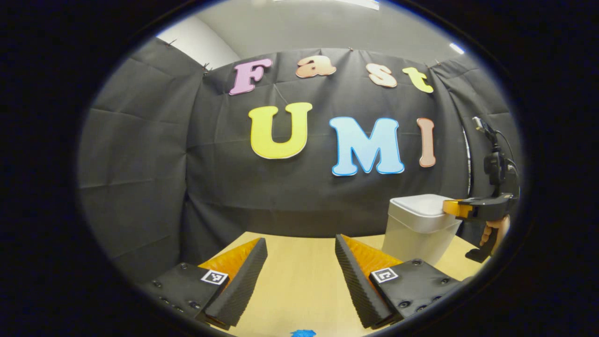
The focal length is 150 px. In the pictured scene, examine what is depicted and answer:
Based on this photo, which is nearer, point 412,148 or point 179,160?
point 412,148

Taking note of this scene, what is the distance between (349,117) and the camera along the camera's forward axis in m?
0.727

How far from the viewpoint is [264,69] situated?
79.5cm

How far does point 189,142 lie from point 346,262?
113.0 centimetres

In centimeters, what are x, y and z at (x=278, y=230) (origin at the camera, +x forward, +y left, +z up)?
(77.9, 11.8, -37.2)

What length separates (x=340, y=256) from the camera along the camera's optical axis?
11.6cm

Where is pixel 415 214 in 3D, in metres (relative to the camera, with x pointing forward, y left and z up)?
(0.279, -0.290, -0.118)

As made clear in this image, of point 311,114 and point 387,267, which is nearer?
point 387,267

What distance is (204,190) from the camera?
809 millimetres

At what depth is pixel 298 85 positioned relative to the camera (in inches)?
30.22

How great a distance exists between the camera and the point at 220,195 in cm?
80.1

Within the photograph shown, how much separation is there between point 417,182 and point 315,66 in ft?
3.426

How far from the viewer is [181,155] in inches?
31.73

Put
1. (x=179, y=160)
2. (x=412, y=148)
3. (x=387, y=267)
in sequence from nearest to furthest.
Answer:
(x=387, y=267) < (x=412, y=148) < (x=179, y=160)

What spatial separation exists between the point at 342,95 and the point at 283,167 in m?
0.583

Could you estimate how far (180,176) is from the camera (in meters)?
0.800

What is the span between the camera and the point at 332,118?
2.445 feet

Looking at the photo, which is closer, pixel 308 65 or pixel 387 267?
pixel 387 267

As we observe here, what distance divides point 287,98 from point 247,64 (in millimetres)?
568

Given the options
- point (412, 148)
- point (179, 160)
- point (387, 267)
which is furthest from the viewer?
point (179, 160)

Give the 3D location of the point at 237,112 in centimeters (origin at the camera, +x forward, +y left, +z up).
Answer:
(80.1, 38.0, 42.1)

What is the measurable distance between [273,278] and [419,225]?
0.495 m

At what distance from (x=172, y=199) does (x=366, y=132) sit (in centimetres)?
129.3
